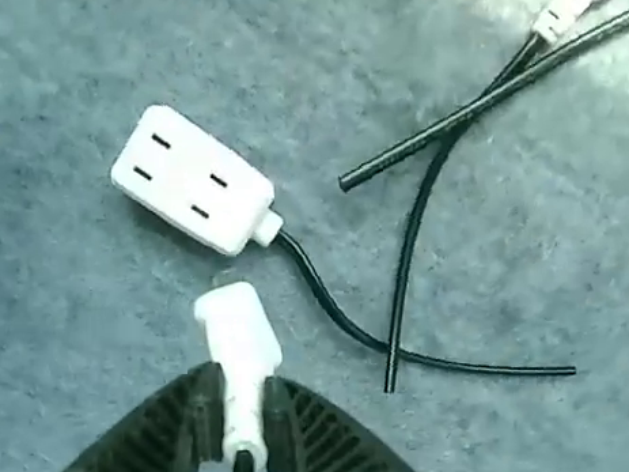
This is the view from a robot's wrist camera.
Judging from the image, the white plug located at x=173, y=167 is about 6 cm long.
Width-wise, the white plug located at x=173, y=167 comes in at 3 cm.
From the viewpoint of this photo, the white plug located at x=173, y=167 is 20 cm away.
